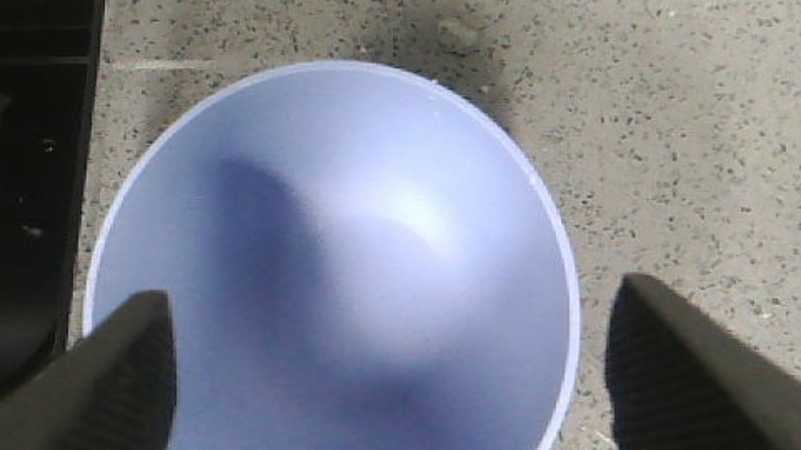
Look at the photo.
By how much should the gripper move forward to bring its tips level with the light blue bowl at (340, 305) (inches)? 6.3 inches
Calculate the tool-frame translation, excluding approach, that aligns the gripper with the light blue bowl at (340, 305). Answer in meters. left 0.019 meters / down 0.100 meters
